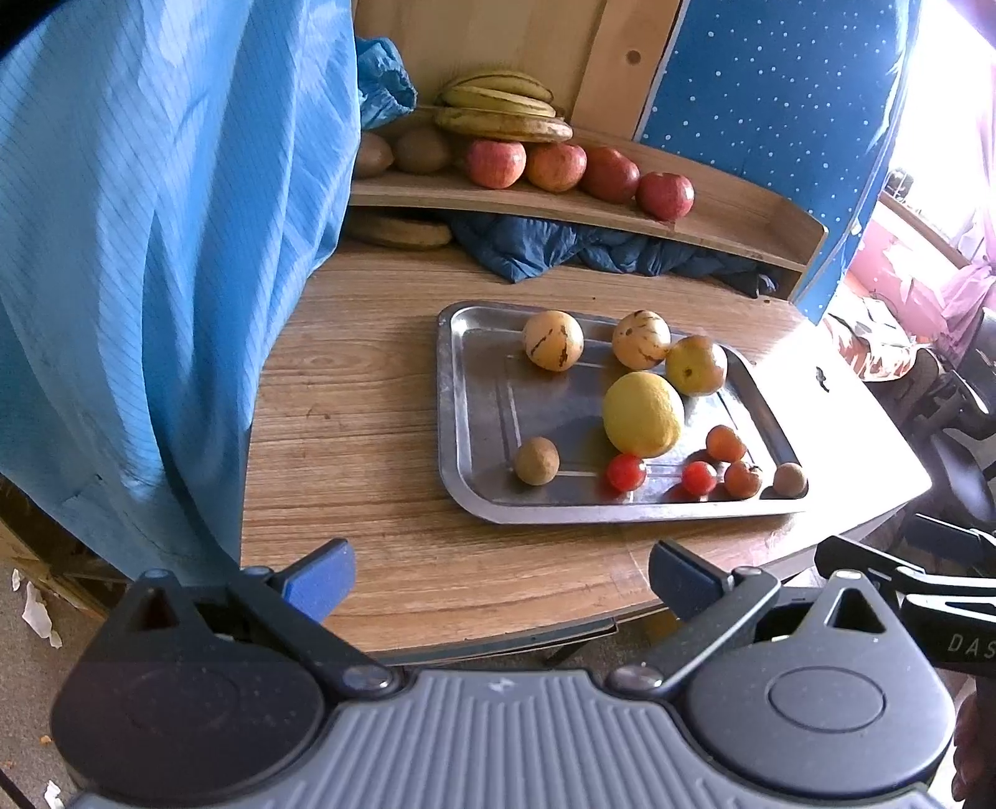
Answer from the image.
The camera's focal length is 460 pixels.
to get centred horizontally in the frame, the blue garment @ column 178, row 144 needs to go right.
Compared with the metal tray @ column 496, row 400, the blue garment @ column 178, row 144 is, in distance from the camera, closer.
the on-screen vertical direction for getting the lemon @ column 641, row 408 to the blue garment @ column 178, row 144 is up
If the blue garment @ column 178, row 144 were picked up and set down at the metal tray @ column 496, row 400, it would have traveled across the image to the right.
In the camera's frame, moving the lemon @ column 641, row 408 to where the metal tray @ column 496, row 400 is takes 9.0 cm to the left, 0.7 cm up and 4.1 cm forward.
